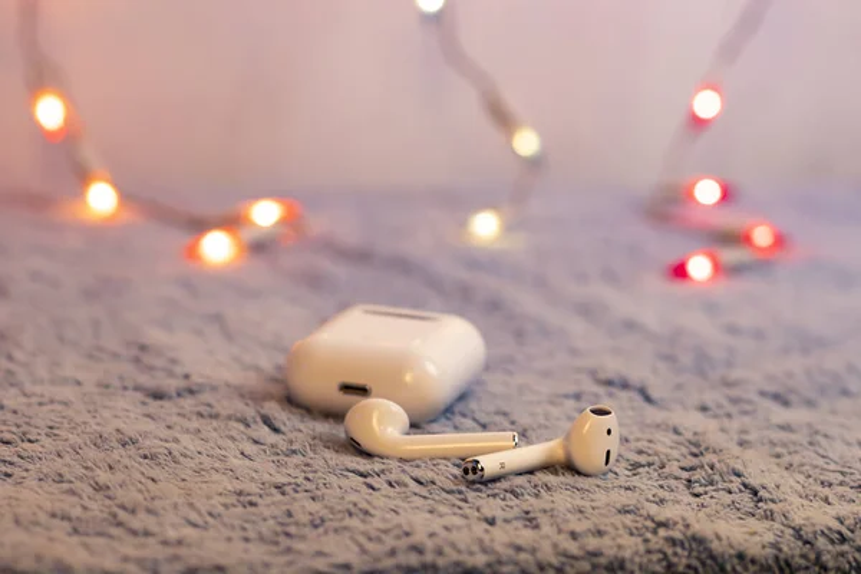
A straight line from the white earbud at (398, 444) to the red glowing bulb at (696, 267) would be 188 mm long.
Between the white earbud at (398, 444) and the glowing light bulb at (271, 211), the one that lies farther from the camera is the glowing light bulb.
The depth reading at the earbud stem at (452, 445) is 400 mm.
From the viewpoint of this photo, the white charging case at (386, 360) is 421 mm away.
